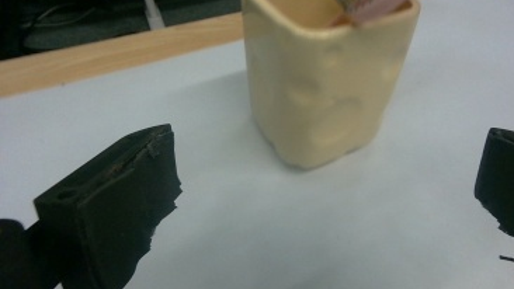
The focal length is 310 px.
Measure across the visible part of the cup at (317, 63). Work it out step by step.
Real size ~ 9.8 cm
Edges: (248, 70), (405, 56)
Apparent size = sqrt((405 - 248)**2 + (70 - 56)**2) = 158 px
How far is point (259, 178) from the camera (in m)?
0.215
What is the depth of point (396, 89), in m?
0.289
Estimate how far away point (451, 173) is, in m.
0.225
